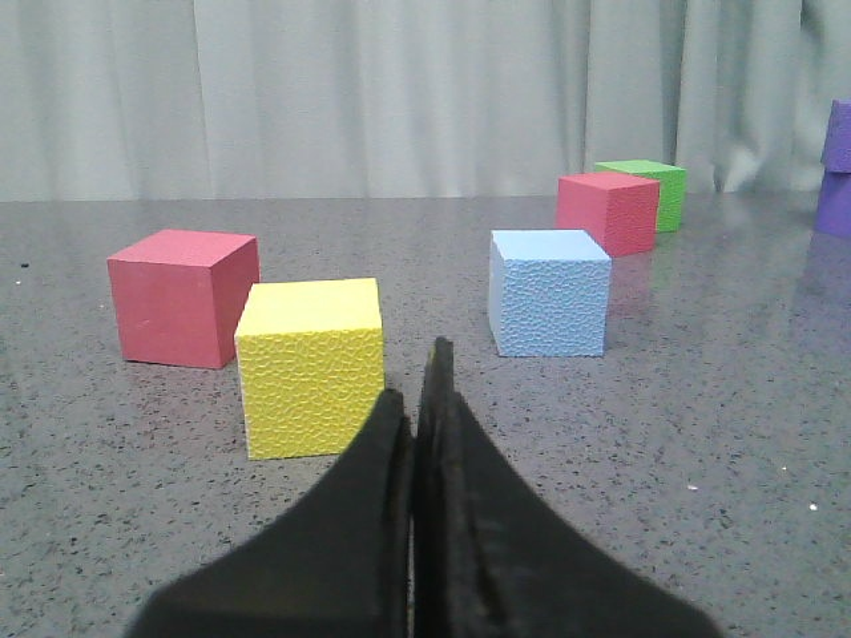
Left or right: which way does the red cube located at (181,294) travel to reach the yellow cube located at (313,366) in this shot?
Answer:
right
Is the yellow cube located at (313,366) wider than what fits between fingers that open to 30 millimetres?
Answer:
yep
